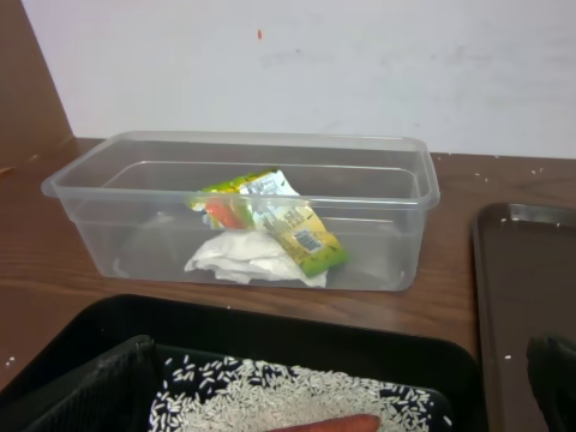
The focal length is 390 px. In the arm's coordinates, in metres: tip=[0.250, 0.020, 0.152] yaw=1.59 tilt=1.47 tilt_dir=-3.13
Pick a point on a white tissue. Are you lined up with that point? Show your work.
White tissue: pixel (247, 257)
Where the gripper would land, going straight down: below the image
Error right in the image ≈ -0.080 m
Error up in the image ≈ 0.202 m
Image right, in the arm's axes = (cos(yaw), sin(yaw)) = (cos(1.59), sin(1.59)) = (-0.019, 1.000)
Image up, in the arm's axes = (-sin(yaw), cos(yaw)) = (-1.000, -0.019)
Move = error right × image right + error up × image up = -0.080 × (-0.019, 1.000) + 0.202 × (-1.000, -0.019) = (-0.200, -0.084) m
Goal = tip + move = (0.250, 0.020) + (-0.200, -0.084) = (0.050, -0.064) m
Distance to move = √((-0.200)² + (-0.084)²) = 0.217 m
Lined up (within 0.02 m)? 0.217 ≥ 0.02, so no
